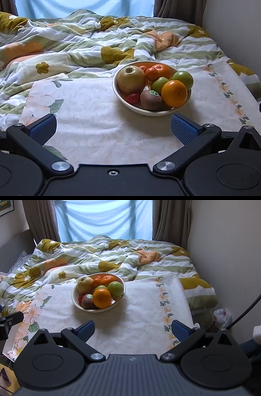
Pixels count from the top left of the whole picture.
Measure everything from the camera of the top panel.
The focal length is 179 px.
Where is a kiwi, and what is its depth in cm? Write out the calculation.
Pixel: (151, 100)
Edges: (140, 98), (163, 103)
Apparent size = sqrt((163 - 140)^2 + (103 - 98)^2) = 24 px
Physical size: about 5.1 cm
Depth = focal length * physical size / apparent size = 179 * 5.1 / 24 = 38.0 cm
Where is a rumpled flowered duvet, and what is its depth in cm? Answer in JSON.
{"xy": [41, 51], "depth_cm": 93.6}
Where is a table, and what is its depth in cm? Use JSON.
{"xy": [94, 134], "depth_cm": 35.4}
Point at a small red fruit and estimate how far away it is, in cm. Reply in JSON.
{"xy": [132, 98], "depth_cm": 40.3}
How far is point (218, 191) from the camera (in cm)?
4.2
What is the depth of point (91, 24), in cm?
119.7
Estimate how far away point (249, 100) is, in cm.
40.4
